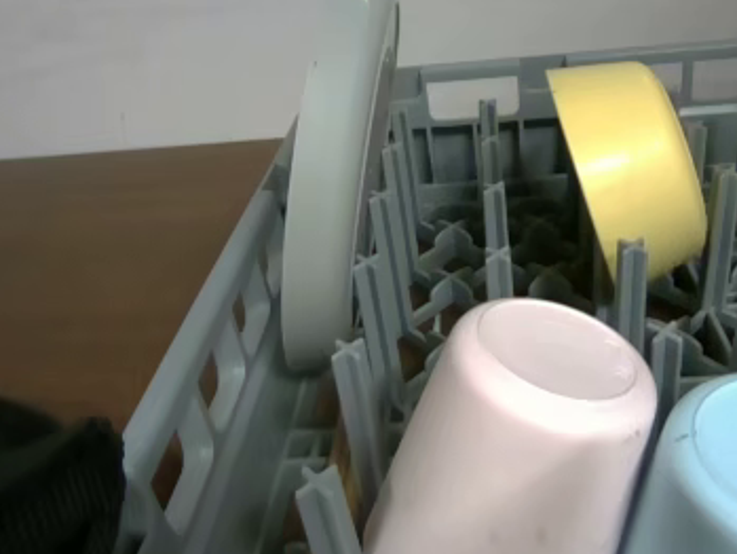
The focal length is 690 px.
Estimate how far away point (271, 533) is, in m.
0.268
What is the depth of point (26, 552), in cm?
7.5
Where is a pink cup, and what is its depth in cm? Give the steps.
Position in the image: (514, 417)
Opposite edges: (408, 428), (631, 494)
Apparent span = sqrt((631 - 408)^2 + (494 - 428)^2) = 233 px
Physical span ≈ 6.2 cm
Distance from the camera = focal length * physical span / apparent span = 690 * 6.2 / 233 = 18.4 cm
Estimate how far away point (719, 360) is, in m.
0.334
